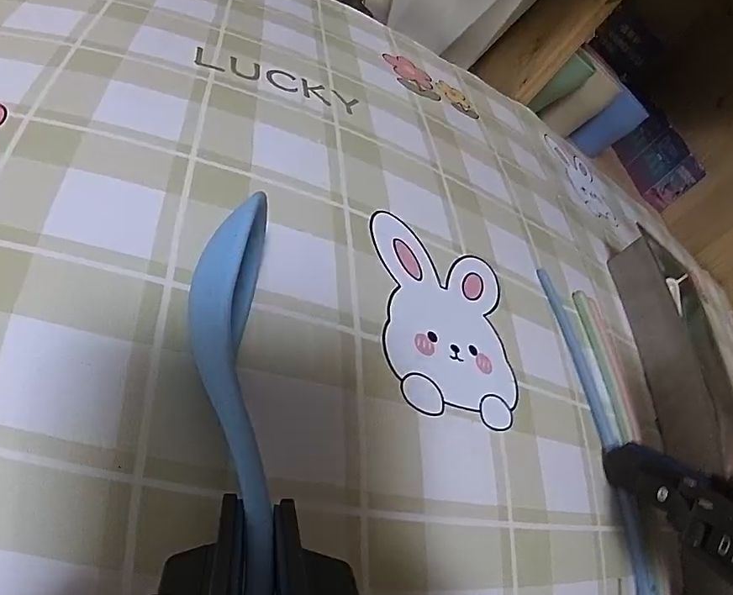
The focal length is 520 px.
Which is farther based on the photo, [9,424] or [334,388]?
[334,388]

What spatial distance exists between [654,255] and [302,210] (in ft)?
0.87

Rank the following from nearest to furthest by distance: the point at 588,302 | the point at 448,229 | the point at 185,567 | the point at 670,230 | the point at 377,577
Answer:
1. the point at 185,567
2. the point at 377,577
3. the point at 448,229
4. the point at 588,302
5. the point at 670,230

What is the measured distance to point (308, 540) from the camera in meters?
0.13

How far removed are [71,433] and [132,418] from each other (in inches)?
0.66

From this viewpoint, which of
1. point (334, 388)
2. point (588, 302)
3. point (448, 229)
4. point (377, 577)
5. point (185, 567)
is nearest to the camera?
point (185, 567)

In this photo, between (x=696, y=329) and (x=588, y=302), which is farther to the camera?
(x=696, y=329)

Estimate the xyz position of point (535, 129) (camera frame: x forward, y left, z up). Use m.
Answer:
(0.449, -0.161, 0.157)

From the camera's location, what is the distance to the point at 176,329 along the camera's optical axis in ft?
0.46

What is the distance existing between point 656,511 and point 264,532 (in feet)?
0.80

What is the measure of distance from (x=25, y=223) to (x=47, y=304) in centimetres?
3.1

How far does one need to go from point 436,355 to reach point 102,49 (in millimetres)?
199

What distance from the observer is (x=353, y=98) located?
0.923ft

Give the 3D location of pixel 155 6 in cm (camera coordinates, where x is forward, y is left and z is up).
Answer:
(24.4, 10.6, 17.1)

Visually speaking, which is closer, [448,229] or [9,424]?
[9,424]

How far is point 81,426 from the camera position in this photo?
0.361 feet

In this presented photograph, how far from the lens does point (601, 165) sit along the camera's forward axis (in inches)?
25.10

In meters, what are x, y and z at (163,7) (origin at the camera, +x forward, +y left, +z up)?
(0.246, 0.103, 0.170)

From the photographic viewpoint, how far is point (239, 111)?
218 millimetres

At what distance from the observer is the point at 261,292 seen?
6.51 inches

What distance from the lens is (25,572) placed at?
0.08m

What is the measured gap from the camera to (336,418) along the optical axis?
154mm

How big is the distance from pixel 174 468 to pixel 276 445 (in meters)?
0.03
